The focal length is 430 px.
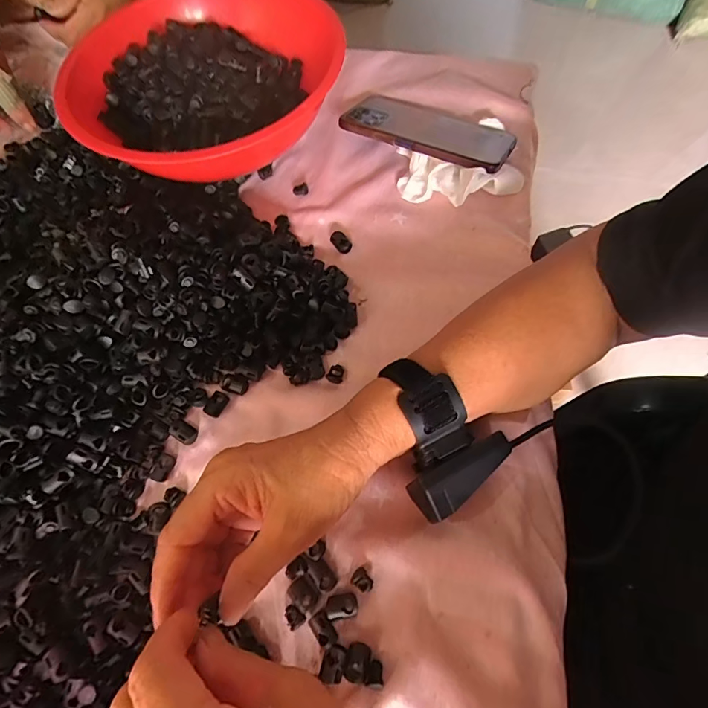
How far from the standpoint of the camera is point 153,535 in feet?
0.99

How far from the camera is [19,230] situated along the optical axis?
1.310 feet

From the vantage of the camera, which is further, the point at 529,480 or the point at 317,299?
the point at 317,299

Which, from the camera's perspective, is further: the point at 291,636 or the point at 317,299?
the point at 317,299

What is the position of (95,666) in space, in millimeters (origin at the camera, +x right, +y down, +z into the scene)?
(-160, 194, 266)

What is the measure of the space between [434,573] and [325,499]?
0.356ft

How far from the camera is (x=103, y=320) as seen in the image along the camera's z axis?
32.2 cm

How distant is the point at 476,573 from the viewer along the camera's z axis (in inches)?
10.98

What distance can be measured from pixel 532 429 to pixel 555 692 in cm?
16.0

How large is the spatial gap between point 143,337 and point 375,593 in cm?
24.5

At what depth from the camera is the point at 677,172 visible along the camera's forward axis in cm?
146.8

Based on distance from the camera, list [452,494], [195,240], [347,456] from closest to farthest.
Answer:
[347,456] → [452,494] → [195,240]

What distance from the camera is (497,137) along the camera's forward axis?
16.67 inches

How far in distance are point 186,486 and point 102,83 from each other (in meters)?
0.39

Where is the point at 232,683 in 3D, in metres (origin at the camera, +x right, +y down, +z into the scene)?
(-0.052, 0.142, 0.185)

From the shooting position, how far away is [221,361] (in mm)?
343

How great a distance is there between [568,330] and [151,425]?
1.004 ft

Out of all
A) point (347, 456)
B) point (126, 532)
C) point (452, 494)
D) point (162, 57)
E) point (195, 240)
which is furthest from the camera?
point (162, 57)

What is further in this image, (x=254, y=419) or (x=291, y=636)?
(x=254, y=419)

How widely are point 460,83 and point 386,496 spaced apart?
43.2 cm

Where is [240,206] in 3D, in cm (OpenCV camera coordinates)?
(-10.7, -14.0, 40.6)

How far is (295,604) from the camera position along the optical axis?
0.28 m

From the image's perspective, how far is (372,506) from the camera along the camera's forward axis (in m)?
0.30
